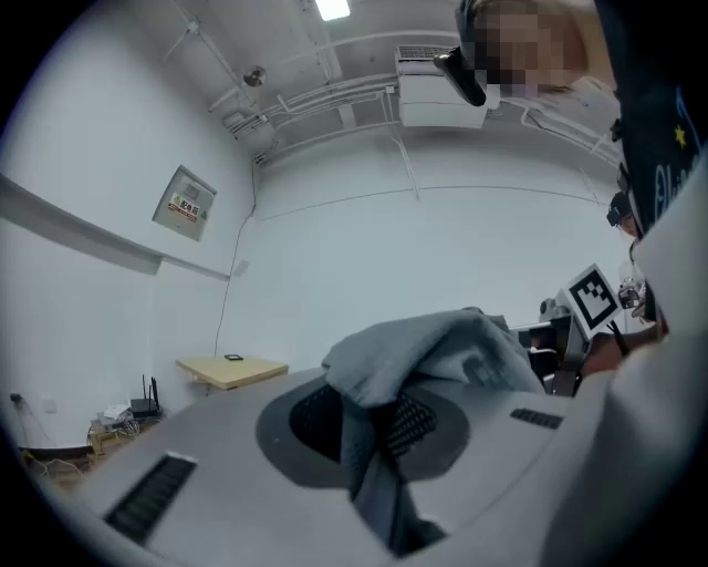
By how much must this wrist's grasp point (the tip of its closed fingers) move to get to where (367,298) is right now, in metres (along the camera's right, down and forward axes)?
(0.070, 0.063, 1.086)

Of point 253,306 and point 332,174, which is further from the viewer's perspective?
point 332,174

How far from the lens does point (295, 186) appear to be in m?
1.647

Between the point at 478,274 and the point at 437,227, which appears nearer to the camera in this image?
the point at 478,274

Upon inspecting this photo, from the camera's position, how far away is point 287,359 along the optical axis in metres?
1.214

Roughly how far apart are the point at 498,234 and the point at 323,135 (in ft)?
6.809

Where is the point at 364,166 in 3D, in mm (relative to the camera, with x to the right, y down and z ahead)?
(76, -1181, 1505)

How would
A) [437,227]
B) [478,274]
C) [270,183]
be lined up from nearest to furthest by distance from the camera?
1. [478,274]
2. [437,227]
3. [270,183]

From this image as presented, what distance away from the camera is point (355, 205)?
1.408 meters

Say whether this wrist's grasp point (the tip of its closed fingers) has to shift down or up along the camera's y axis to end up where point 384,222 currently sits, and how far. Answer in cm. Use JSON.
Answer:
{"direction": "up", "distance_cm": 54.6}

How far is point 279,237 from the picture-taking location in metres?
1.520

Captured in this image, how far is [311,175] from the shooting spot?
1.637 m

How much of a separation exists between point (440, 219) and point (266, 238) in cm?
163.9

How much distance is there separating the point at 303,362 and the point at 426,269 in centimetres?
115.4

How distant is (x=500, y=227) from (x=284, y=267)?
1.872m

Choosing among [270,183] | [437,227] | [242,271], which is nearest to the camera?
[437,227]

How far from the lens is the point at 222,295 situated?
1.353m

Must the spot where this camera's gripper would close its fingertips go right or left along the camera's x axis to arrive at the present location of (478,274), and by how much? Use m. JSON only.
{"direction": "right", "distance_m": 0.870}

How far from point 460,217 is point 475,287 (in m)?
0.574

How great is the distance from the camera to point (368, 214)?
135.8 cm

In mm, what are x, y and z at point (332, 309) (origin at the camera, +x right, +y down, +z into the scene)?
(-184, 204, 1236)

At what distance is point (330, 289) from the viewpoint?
4.186 feet

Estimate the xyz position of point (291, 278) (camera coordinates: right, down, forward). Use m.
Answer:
(-0.561, -0.033, 1.377)

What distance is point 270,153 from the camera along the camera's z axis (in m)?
1.678

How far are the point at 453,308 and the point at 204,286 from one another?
2004mm

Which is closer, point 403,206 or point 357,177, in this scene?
point 403,206

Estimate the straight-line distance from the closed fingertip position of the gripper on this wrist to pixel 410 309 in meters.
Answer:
1.073
